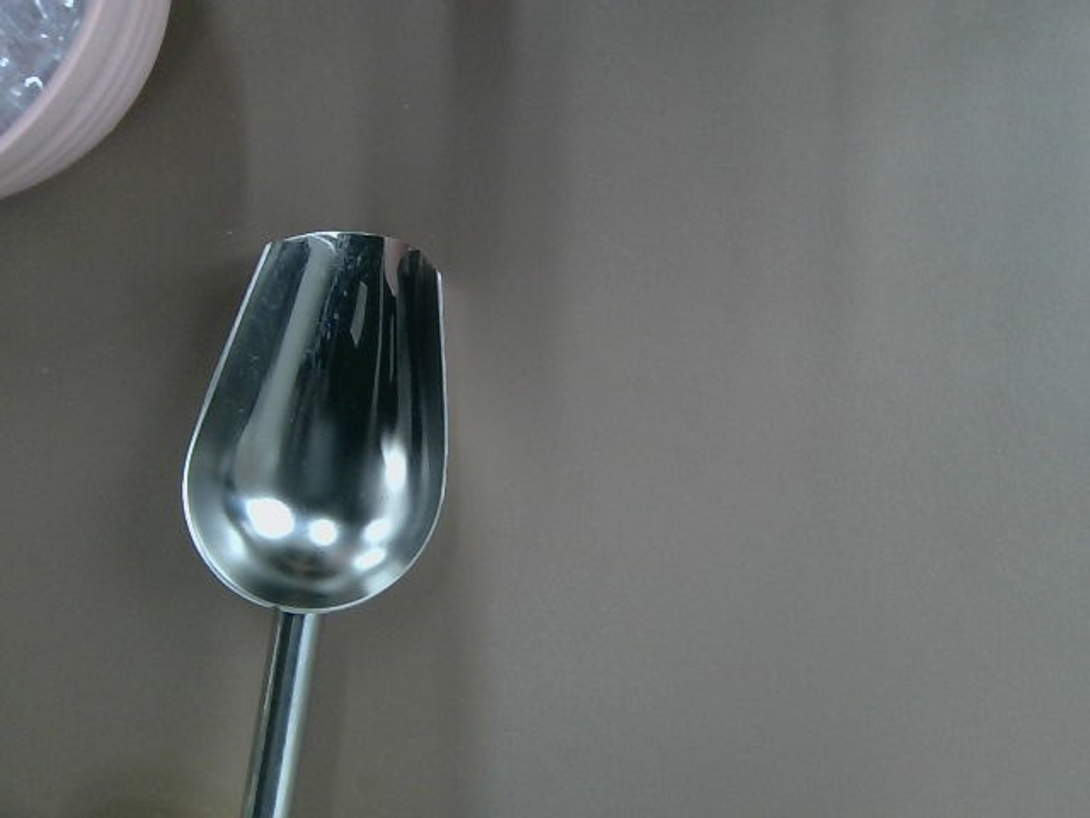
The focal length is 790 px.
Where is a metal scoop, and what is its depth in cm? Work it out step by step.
Pixel: (326, 428)
Edges: (188, 524), (435, 524)
Size in the image = 435 - 188 = 247 px
Physical size ~ 9.1 cm
Distance from the camera = focal length * physical size / size in the image = 790 * 9.1 / 247 = 29.1 cm
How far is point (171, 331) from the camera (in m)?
0.328
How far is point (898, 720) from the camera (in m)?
0.335
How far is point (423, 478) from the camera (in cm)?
30.0
